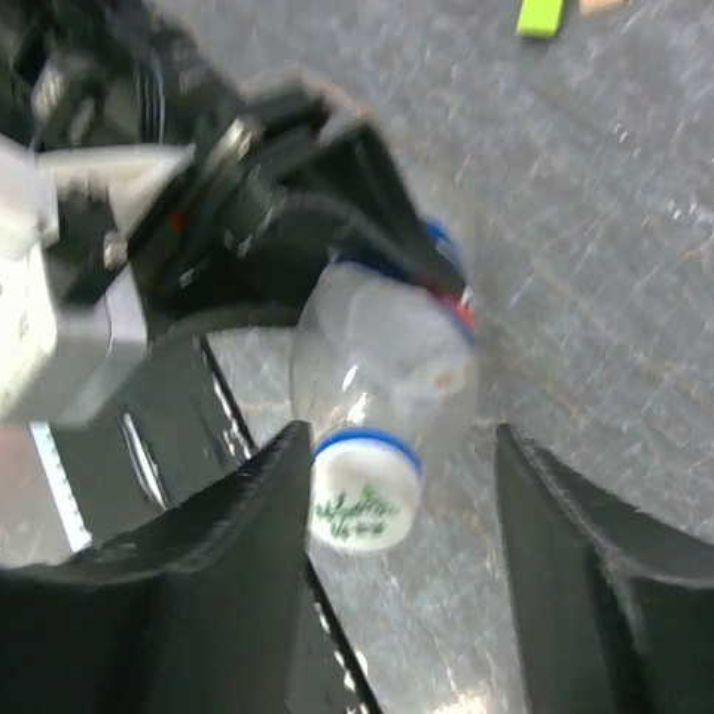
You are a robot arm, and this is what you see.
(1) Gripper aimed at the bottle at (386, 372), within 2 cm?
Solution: No
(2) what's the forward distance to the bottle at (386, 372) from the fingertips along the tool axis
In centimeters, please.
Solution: Approximately 4.2 cm
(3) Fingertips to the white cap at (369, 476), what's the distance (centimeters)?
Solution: Approximately 1.9 cm
